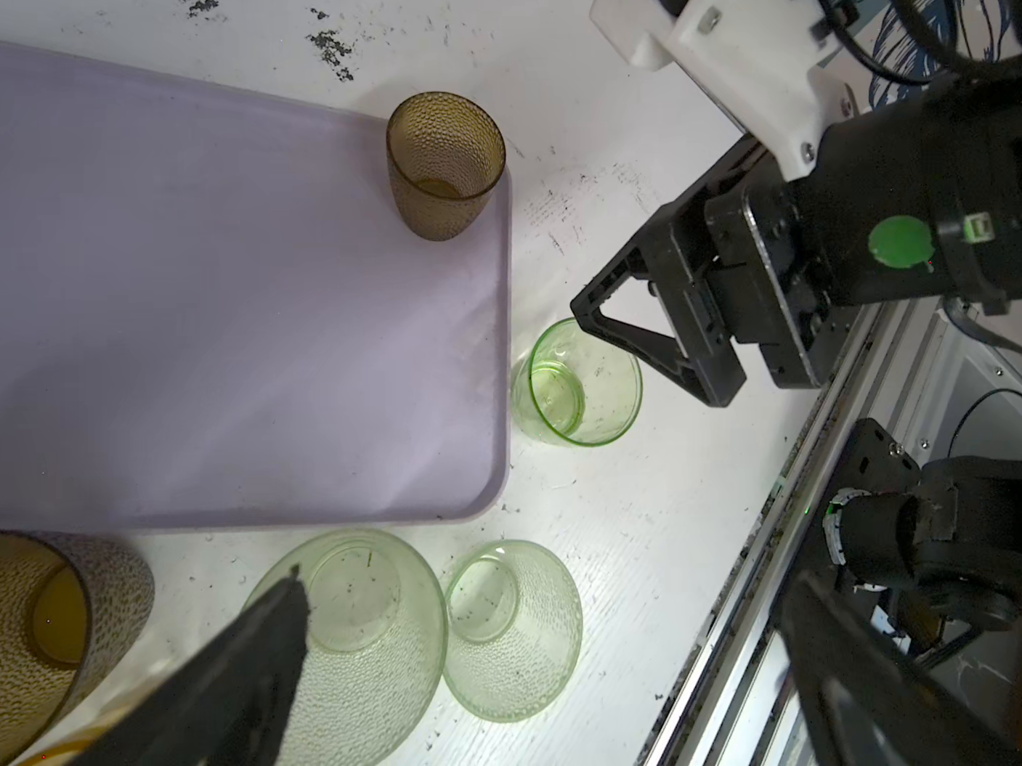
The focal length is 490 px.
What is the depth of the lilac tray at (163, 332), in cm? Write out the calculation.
Actual span ≈ 27.9 cm
Opposite edges: (180, 78), (180, 527)
Apparent span = 527 - 78 = 449 px
Depth = focal length × actual span / apparent span = 490 × 27.9 / 449 = 30.4 cm
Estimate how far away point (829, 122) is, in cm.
16.5
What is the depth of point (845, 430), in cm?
43.4
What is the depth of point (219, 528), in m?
0.266
